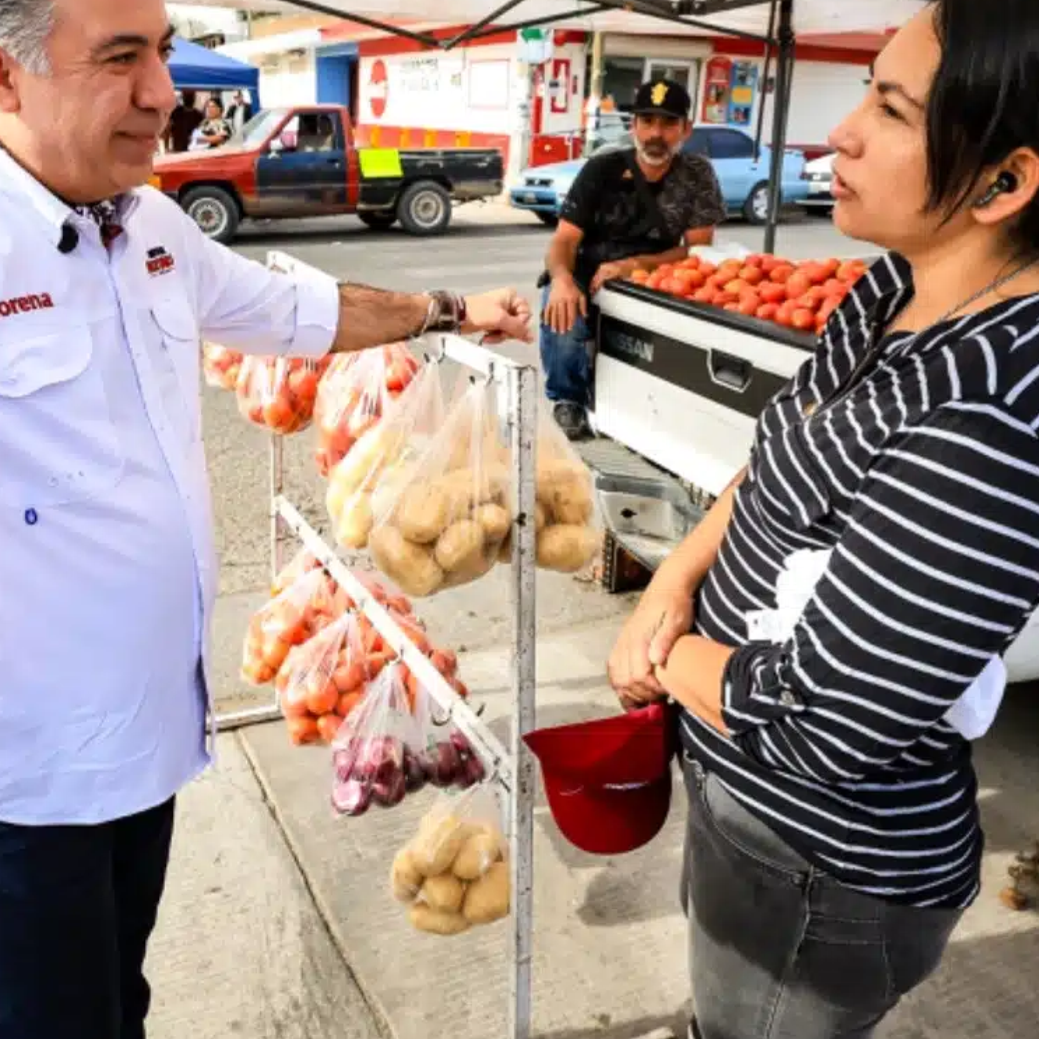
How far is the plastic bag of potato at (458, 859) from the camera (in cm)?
237.3
